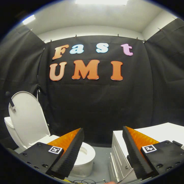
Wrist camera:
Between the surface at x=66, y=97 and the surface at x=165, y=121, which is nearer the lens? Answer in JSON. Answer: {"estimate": "surface at x=165, y=121"}
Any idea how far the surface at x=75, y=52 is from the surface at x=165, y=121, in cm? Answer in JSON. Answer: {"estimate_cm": 177}
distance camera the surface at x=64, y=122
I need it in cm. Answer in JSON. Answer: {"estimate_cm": 126}
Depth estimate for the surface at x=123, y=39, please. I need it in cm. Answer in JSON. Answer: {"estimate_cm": 111}
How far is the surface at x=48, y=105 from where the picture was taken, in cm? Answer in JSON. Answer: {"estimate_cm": 137}
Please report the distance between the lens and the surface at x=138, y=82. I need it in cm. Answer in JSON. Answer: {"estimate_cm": 102}
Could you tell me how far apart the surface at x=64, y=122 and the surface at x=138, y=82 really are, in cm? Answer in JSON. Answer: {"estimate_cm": 134}
